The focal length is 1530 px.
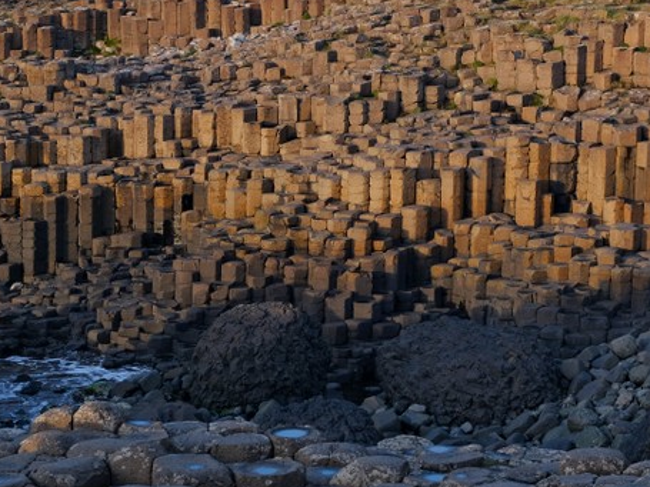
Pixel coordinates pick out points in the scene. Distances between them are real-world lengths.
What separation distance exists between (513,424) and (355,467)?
5160 millimetres

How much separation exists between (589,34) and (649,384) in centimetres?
1080

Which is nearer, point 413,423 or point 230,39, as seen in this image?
point 413,423

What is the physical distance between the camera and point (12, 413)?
1565 centimetres

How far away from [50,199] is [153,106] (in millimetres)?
3242

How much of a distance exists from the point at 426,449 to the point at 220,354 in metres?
5.18

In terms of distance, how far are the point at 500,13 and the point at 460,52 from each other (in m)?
2.66

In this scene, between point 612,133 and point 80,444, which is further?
point 612,133

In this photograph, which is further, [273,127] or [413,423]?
[273,127]

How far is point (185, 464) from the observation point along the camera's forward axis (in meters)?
8.89

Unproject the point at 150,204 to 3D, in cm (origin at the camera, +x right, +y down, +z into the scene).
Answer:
(-242, -54, 2155)

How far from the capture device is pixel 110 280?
2030 centimetres

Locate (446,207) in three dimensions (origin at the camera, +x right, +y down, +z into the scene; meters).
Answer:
(1.49, -0.44, 18.72)

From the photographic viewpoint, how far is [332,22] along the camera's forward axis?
102 feet

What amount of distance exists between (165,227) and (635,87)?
22.7ft

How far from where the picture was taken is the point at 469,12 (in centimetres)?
2745

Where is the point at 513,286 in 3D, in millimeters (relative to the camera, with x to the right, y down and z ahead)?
(2089, 476, 16886)

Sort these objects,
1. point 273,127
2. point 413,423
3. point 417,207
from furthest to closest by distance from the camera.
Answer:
point 273,127, point 417,207, point 413,423

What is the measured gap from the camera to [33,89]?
28.5 metres

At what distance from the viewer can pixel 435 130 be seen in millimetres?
21211

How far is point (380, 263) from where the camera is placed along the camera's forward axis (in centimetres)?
1776

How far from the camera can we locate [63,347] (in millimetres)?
18712

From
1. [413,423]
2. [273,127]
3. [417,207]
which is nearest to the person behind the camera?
[413,423]
